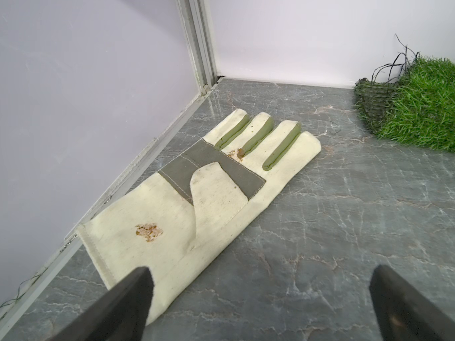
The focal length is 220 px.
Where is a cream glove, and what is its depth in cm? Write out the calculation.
Pixel: (210, 197)
Endpoints: (106, 284), (270, 117)
Size in the image = √((270 - 106)² + (284 - 117)²) = 234 px
True size ≈ 25.0 cm
Depth = focal length × true size / size in the image = 220 × 25.0 / 234 = 23.5 cm
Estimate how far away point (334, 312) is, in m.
0.166
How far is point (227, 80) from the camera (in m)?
0.450
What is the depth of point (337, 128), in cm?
31.5
